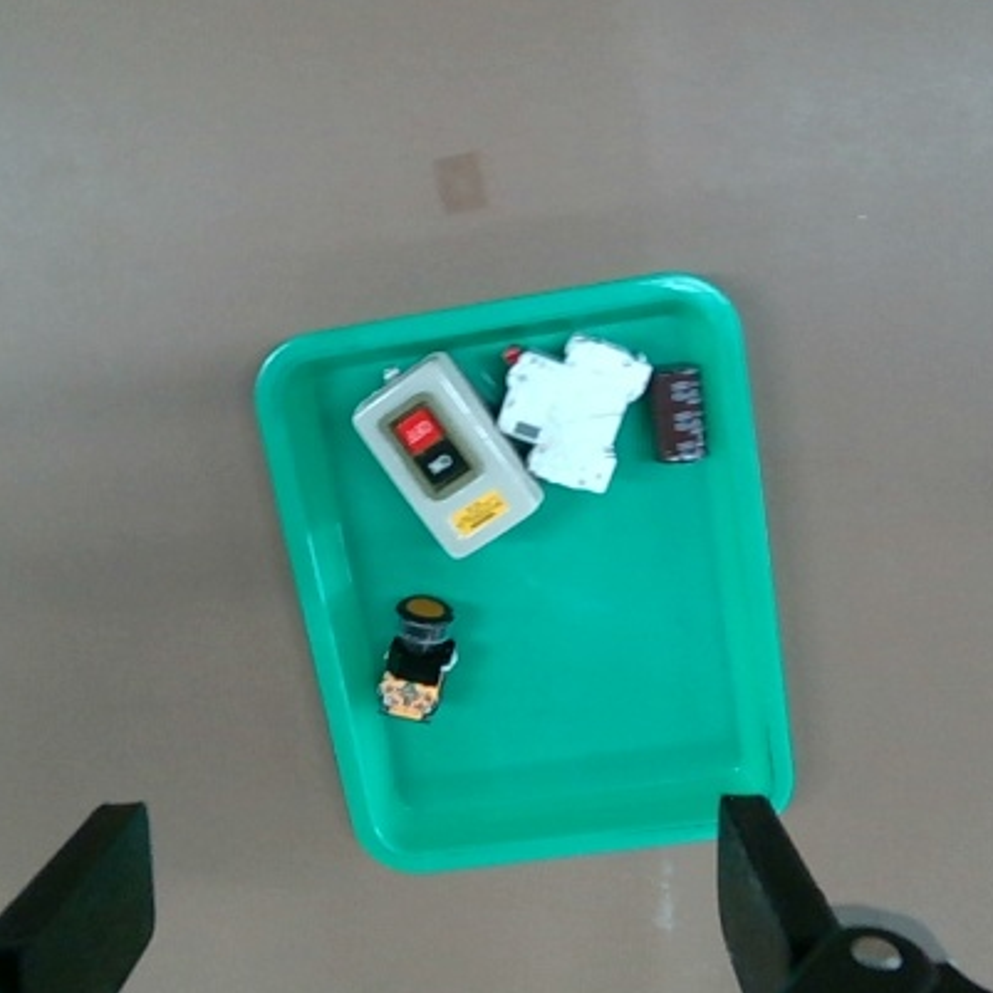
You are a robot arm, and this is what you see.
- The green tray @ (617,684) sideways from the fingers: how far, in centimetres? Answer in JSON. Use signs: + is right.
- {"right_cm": 8.0}
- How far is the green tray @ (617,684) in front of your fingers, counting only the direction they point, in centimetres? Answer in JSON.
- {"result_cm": 40.5}
